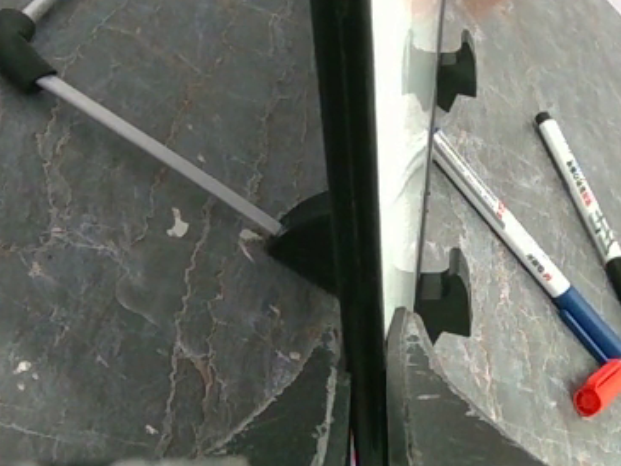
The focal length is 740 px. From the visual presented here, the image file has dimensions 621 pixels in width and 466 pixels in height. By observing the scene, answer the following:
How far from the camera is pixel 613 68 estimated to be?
0.587m

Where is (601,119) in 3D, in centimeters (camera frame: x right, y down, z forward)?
(20.6, -8.0, 50.4)

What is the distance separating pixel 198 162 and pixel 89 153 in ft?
0.121

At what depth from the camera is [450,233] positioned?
1.011 feet

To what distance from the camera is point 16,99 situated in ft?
0.702

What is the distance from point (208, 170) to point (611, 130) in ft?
1.194

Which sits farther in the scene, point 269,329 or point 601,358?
point 601,358

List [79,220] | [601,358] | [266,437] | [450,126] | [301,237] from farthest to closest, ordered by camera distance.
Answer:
[450,126]
[601,358]
[301,237]
[79,220]
[266,437]

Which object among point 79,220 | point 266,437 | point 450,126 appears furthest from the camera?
point 450,126

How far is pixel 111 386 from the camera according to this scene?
184 mm

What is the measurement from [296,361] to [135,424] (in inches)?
2.19

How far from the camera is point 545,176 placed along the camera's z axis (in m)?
0.393

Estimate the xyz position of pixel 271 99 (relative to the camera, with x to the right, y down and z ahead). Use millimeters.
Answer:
(-14, -51, 284)

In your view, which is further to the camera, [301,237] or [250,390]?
[301,237]

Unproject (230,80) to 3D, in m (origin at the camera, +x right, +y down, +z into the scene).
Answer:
(-0.029, -0.056, 0.276)

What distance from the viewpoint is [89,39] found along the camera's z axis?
243 mm

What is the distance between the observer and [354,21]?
0.075 m

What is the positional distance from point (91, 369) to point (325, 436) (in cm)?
10.9

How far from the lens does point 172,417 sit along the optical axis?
188mm

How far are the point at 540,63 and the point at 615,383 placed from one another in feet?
0.844

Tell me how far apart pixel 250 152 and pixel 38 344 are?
0.351 feet

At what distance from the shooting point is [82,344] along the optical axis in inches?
7.31

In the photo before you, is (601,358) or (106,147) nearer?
(106,147)
